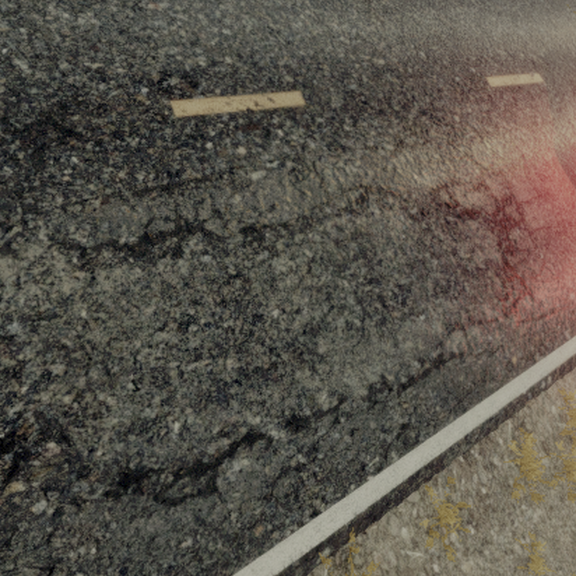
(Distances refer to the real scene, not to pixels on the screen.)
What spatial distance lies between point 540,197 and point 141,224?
17.7 feet

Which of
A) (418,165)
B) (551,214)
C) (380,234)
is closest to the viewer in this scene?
(380,234)

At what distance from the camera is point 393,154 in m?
5.07

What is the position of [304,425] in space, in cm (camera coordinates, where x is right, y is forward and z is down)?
(11, 369, 107)

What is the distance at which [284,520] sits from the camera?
11.3ft

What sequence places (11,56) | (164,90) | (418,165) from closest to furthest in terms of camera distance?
(11,56), (164,90), (418,165)

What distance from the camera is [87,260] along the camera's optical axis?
314 centimetres

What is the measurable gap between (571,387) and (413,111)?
3.78m

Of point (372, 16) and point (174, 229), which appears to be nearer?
point (174, 229)

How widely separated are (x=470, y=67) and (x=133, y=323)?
19.8ft

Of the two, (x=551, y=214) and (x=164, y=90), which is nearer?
(x=164, y=90)

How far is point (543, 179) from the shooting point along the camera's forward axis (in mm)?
6415

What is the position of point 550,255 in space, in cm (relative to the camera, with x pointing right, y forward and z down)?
(332, 599, -46)

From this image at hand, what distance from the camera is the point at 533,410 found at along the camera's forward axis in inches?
206

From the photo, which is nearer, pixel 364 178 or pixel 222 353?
pixel 222 353

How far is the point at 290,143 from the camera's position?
4.38m

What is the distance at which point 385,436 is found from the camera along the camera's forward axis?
4.06m

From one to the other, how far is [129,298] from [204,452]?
122 centimetres

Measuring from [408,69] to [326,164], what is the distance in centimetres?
230

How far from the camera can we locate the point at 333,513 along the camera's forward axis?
12.0 feet

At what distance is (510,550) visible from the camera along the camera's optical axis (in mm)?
4584

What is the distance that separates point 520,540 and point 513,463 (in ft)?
2.17

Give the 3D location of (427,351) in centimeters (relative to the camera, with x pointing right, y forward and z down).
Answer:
(132, 453, 59)
